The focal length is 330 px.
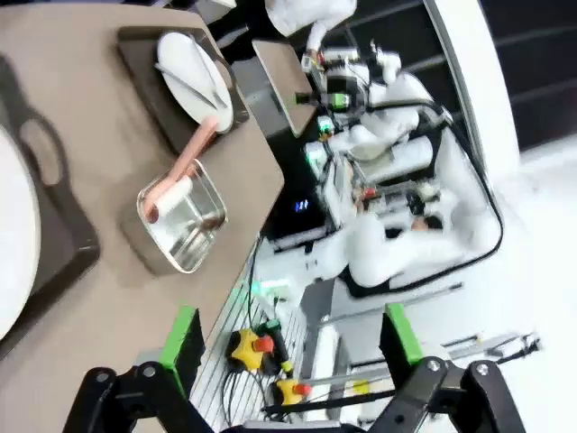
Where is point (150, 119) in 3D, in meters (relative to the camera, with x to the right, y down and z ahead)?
(-0.239, -0.177, 0.516)

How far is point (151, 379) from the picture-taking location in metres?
0.09

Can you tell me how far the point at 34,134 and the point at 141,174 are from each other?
188 mm

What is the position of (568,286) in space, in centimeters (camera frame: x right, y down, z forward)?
(252.6, 58.1, 212.3)

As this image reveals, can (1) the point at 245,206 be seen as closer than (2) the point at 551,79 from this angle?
Yes

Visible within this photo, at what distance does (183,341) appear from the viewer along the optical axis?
11.3 centimetres

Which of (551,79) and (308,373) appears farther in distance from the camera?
(551,79)

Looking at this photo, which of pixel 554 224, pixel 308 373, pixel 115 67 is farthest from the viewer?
pixel 554 224

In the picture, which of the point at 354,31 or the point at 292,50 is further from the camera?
the point at 354,31

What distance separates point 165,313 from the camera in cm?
42.6

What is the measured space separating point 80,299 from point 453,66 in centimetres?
454.8

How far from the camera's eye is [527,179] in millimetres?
3476

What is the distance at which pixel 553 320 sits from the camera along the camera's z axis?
2004 millimetres

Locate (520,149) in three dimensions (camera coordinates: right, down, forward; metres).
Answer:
(3.183, -0.990, 3.606)

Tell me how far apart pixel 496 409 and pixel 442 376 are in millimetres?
22

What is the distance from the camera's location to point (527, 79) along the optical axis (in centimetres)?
307.0

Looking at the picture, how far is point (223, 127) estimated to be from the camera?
708 millimetres

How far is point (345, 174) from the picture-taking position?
8.725 ft

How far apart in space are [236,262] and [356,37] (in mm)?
4326

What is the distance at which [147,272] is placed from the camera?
1.375 ft

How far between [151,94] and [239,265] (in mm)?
370

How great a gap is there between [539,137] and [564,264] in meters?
2.04

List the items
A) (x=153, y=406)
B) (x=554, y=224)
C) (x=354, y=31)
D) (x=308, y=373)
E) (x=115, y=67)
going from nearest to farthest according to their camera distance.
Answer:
(x=153, y=406)
(x=115, y=67)
(x=308, y=373)
(x=554, y=224)
(x=354, y=31)
